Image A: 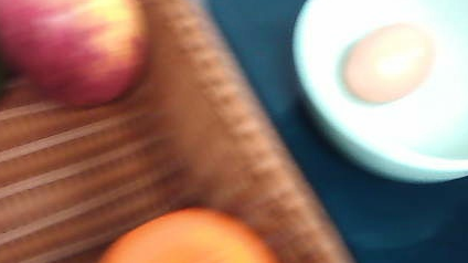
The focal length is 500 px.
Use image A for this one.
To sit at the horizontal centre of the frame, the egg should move left.
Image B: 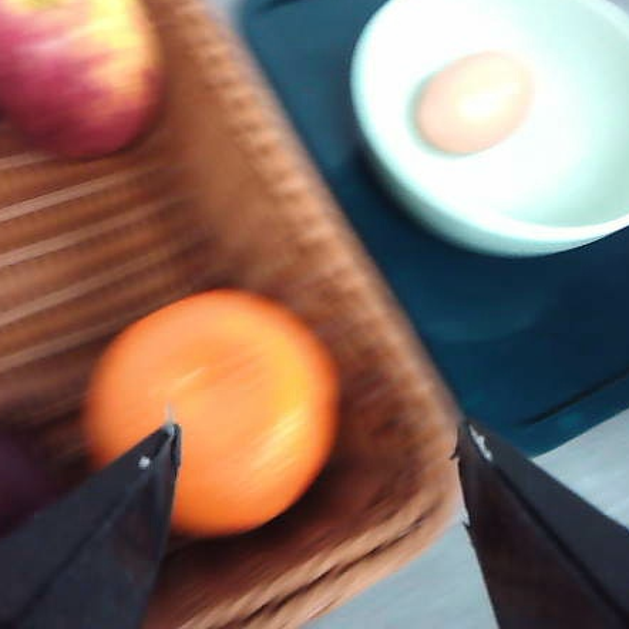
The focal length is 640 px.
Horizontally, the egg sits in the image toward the right.
